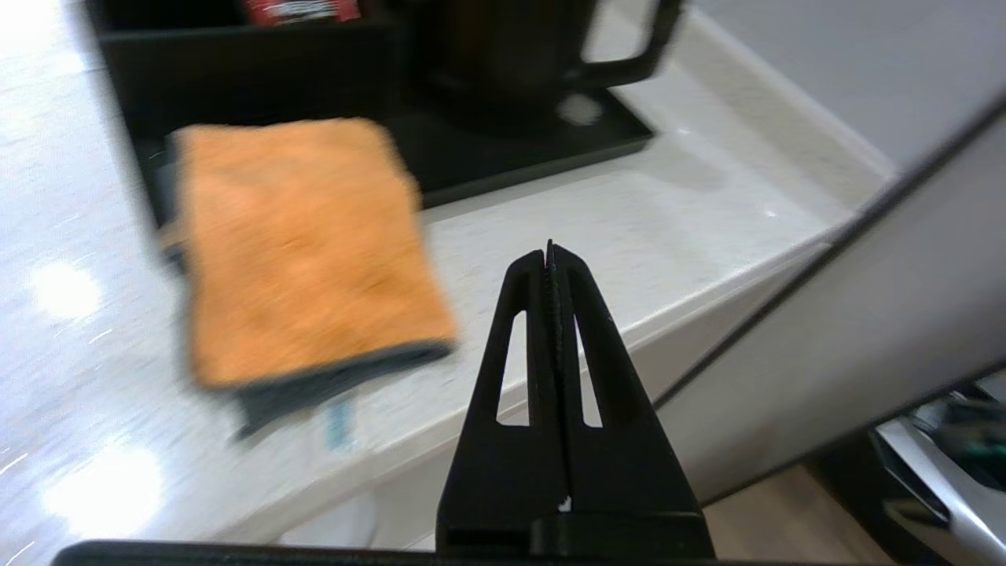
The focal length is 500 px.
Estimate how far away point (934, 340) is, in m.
0.410
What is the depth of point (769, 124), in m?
0.450
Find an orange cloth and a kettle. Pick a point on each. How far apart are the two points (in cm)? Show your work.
Orange cloth: at (316, 293), depth: about 24.6 cm
Kettle: at (501, 64), depth: about 33.1 cm
Offset across the image: about 17.5 cm
Depth offset = 33.1 - 24.6 = 8.5 cm
Total distance = sqrt(offset across the image^2 + depth offset^2) = sqrt(17.5^2 + 8.5^2) = 19.5 cm
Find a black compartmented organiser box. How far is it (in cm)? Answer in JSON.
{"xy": [204, 69], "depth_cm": 28.1}
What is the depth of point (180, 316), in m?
0.240
